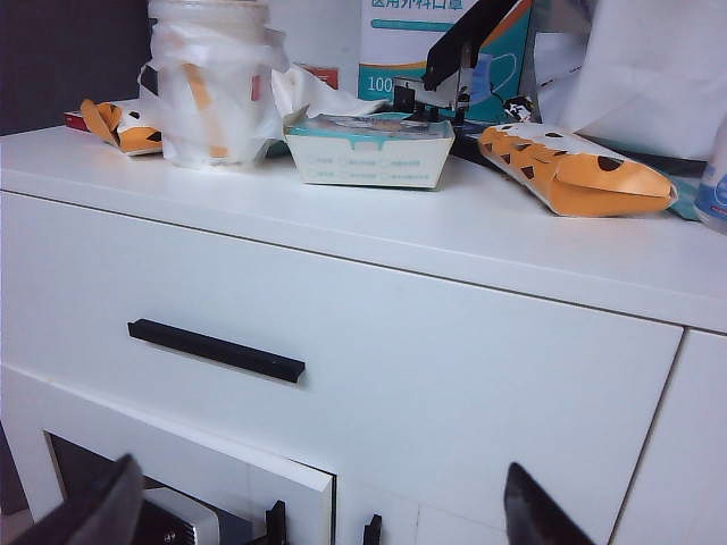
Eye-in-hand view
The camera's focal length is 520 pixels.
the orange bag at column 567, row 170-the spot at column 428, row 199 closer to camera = orange bag at column 567, row 170
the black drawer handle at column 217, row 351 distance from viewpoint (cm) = 38.4
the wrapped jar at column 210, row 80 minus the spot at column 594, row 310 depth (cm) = 10.6
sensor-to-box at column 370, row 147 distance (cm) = 37.4
